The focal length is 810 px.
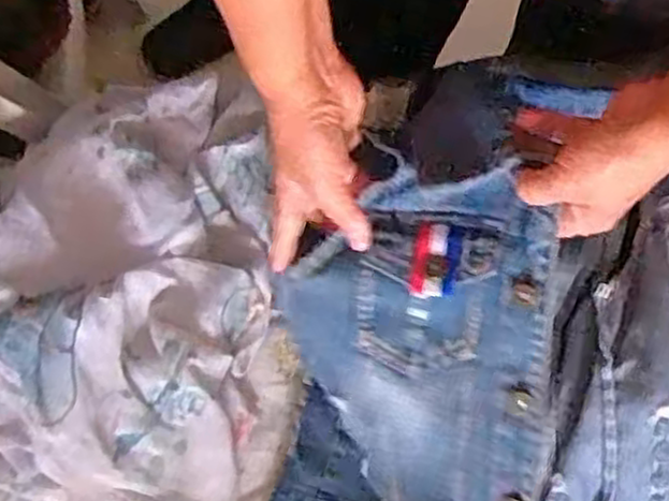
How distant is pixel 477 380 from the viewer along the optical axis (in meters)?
0.523

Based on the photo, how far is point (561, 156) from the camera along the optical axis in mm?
456

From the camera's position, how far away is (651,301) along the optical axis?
516 millimetres

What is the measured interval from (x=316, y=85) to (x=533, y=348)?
0.213 metres

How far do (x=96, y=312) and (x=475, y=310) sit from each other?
24.8 cm

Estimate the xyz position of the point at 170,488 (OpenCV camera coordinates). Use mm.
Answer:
(-117, 170, 582)

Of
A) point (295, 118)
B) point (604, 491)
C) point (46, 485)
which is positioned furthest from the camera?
point (46, 485)

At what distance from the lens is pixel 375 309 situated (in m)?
0.530

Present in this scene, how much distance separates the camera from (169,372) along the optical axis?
0.576 metres

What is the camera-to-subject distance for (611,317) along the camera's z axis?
1.719 feet

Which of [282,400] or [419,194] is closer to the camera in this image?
[419,194]

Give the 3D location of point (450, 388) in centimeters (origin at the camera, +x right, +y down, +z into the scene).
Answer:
(7.6, 9.1, 53.0)

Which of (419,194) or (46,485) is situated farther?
(46,485)

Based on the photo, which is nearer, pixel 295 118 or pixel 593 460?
pixel 295 118

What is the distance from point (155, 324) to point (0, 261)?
11.1 centimetres

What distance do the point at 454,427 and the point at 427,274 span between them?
106 mm

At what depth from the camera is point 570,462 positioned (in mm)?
510

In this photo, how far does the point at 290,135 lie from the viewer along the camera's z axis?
1.526 ft

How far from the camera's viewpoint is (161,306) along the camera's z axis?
0.591 m

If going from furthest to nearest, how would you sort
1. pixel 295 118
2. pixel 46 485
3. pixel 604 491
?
pixel 46 485 > pixel 604 491 > pixel 295 118

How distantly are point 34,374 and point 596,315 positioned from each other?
368 mm

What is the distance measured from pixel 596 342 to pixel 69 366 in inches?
13.53

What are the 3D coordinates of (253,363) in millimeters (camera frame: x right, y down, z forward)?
(-60, 85, 610)
